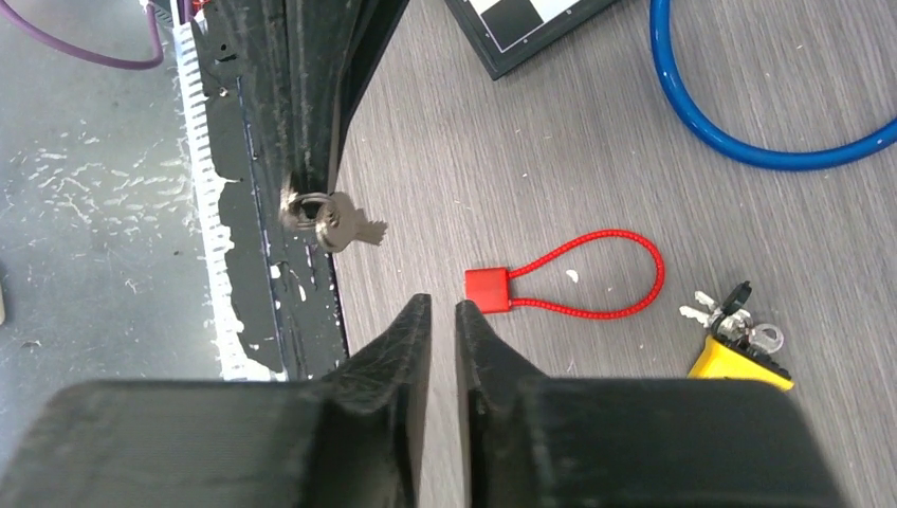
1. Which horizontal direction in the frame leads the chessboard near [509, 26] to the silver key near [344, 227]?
left
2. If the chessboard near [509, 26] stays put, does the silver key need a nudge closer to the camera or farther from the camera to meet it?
farther
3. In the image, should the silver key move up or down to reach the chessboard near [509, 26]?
up
